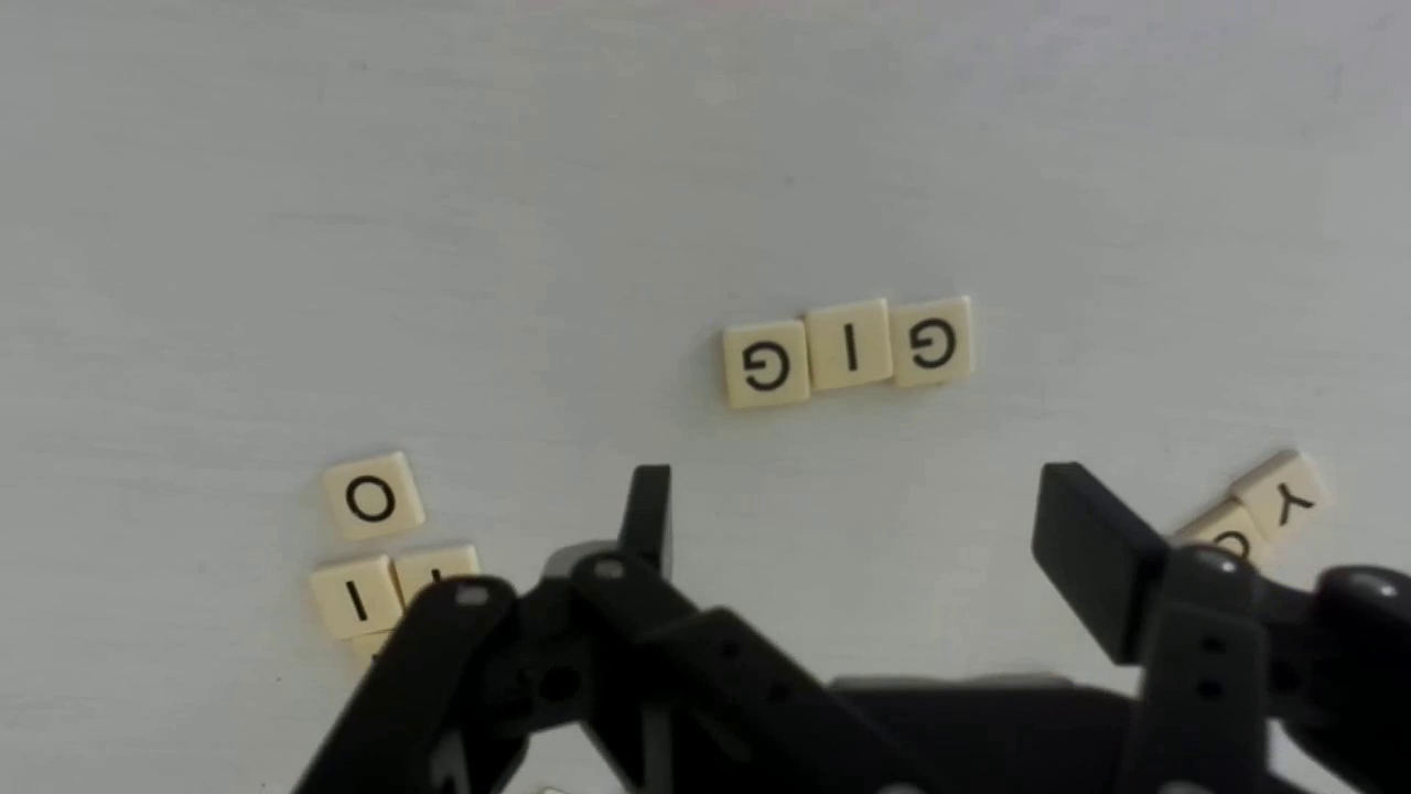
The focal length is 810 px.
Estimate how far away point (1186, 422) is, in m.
0.198
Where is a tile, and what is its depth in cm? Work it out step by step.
Location: (369, 486)
Opposite edges: (331, 508), (414, 487)
Apparent size = √((414 − 331)² + (508 − 487)²) = 86 px
Actual size ≈ 1.9 cm
Depth = focal length × actual size / apparent size = 810 × 1.9 / 86 = 17.9 cm
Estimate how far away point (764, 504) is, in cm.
19.6
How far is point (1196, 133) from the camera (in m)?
0.177
